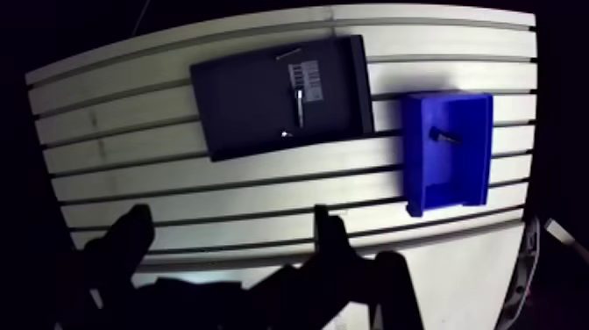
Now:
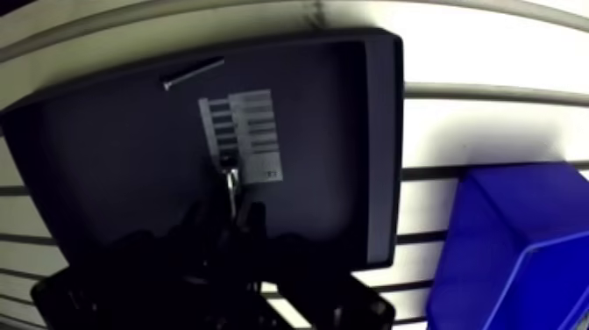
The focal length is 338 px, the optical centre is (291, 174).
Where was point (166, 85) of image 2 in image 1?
[277, 58]
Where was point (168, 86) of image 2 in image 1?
[278, 58]
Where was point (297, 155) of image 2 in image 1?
[328, 87]
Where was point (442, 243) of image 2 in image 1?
[399, 137]
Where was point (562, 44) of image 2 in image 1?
[440, 33]
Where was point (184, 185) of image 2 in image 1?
[278, 104]
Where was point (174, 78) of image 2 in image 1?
[281, 55]
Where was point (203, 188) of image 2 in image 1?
[287, 105]
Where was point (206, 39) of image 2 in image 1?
[291, 41]
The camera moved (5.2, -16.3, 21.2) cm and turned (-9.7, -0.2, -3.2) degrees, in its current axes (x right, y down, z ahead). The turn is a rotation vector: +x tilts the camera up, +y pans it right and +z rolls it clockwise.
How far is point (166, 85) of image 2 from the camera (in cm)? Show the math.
Match in image 1: (277, 58)
Lens distortion: too large to triangulate
Depth by eye: about 14.5 cm
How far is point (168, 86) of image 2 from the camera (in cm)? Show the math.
Match in image 1: (278, 58)
Lens distortion: too large to triangulate
Depth by eye: about 14.6 cm
